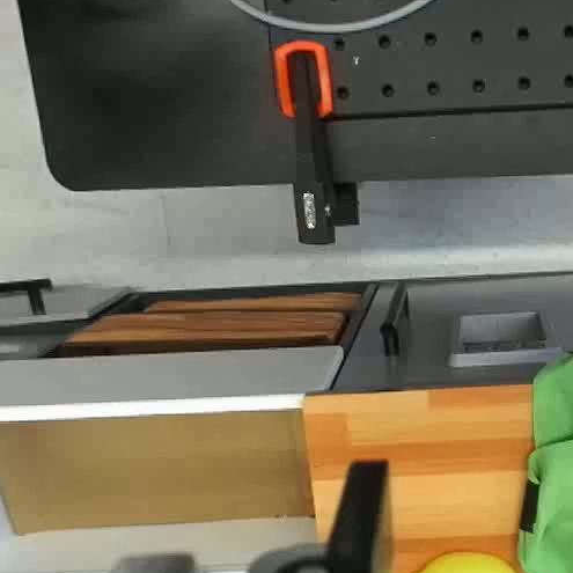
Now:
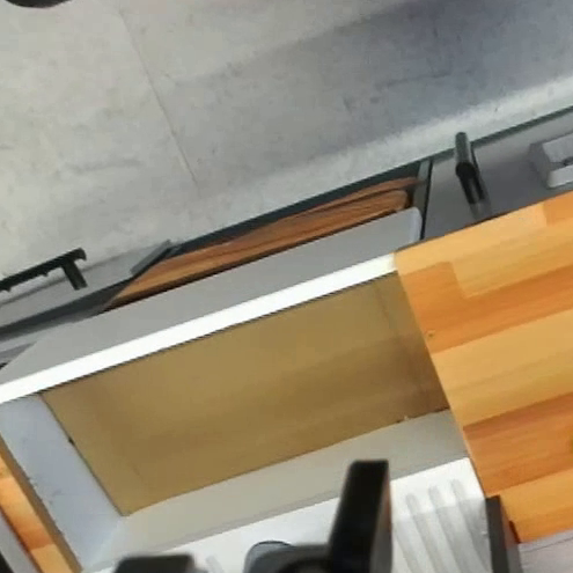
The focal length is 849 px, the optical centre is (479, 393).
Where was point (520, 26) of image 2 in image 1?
[483, 196]
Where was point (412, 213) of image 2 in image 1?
[336, 352]
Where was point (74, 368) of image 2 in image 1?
[18, 412]
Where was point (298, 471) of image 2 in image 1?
[181, 535]
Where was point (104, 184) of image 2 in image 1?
[88, 221]
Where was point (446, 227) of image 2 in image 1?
[354, 382]
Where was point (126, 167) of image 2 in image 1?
[112, 212]
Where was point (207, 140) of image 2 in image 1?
[191, 211]
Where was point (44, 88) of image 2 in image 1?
hidden
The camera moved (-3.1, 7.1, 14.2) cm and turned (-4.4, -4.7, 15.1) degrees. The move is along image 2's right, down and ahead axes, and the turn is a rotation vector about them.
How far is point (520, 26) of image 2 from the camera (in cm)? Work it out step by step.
Same point in image 1: (483, 196)
Lens distortion: small
Without the rotation = (483, 196) rotated by (4.4, 4.7, -15.1) degrees = (491, 123)
Shift in y = 123 - 26 = 97 px
Pixels from centre = 123 - 393 = -270 px
Depth = (focal length × move down - pixels from centre × move ahead) / shift = (849 × 7.1 - (-270) × 14.2) / 97 = (6027.9 - (-3834)) / 97 = 9861.9 / 97 = 101.7 cm
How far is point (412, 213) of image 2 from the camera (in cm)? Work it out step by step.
Same point in image 1: (336, 352)
Lens distortion: small
Without the rotation = (336, 352) rotated by (4.4, 4.7, -15.1) degrees = (391, 317)
Shift in y = 317 - 213 = 104 px
Pixels from centre = 317 - 393 = -76 px
Depth = (focal length × move down - pixels from centre × move ahead) / shift = (849 × 7.1 - (-76) × 14.2) / 104 = (6027.9 - (-1079.2)) / 104 = 7107.1 / 104 = 68.3 cm
